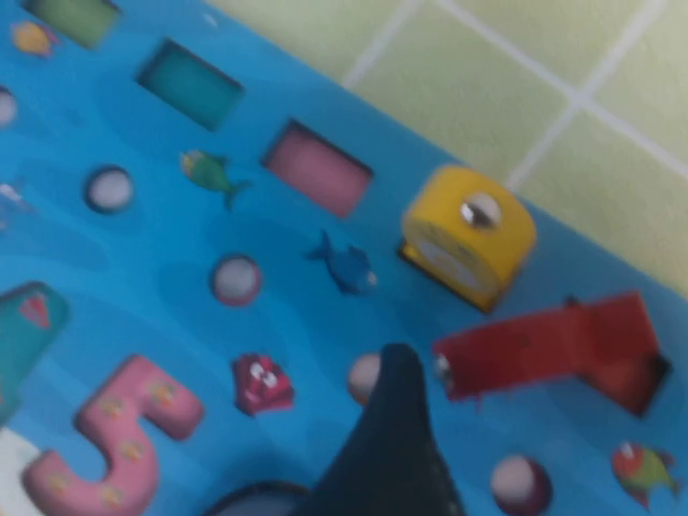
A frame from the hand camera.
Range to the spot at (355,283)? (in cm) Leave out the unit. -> 14.6
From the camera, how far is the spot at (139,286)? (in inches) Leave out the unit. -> 5.9
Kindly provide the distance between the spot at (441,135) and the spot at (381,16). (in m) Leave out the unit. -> 0.036
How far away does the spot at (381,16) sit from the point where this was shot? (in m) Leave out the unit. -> 0.165
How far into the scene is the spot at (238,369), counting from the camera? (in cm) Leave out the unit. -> 14.4
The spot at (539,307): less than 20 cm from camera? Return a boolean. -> true
